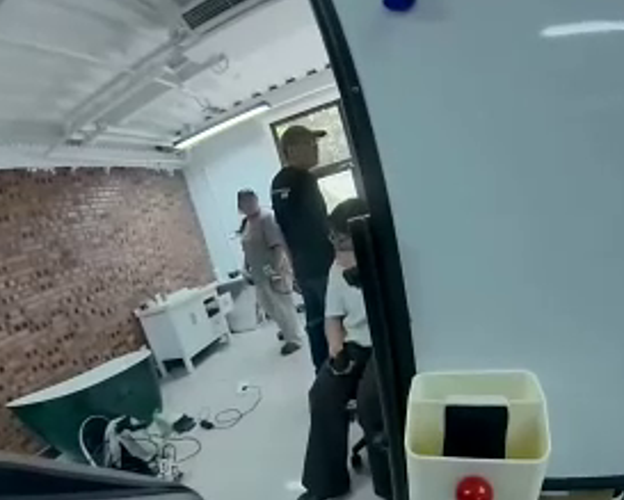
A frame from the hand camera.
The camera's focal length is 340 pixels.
Please identify which of the box located at [433, 482] and the spot at [250, 398] is nearest the camera.
The box located at [433, 482] is nearer the lens.

What's the depth of the spot at [10, 327] in this frame?
Its depth is about 1.97 m.

How far apart are the box located at [433, 482] and the spot at [76, 179] in real space, point to point?
I get 3.58 m.

